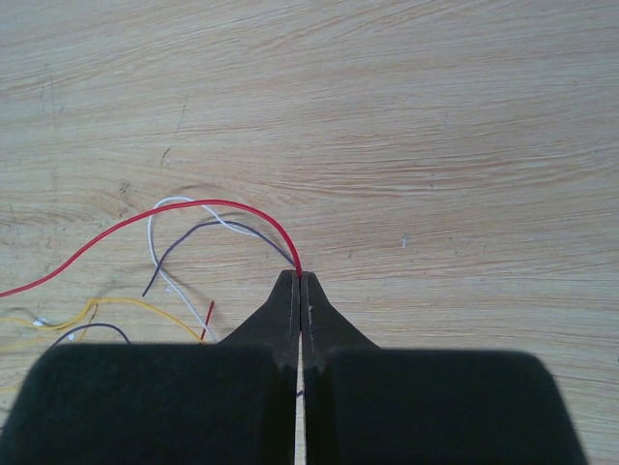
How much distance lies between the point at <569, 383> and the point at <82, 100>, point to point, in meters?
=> About 0.412 meters.
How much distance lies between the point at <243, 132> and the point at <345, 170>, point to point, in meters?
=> About 0.084 meters.
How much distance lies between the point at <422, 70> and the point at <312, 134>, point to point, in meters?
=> About 0.085 meters.
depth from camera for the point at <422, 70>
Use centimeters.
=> About 25.6 centimeters.
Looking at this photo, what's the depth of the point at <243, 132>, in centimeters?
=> The point at <243, 132> sits about 28.2 centimeters away.
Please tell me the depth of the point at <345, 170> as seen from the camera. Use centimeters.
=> Roughly 26.0 centimeters from the viewpoint.
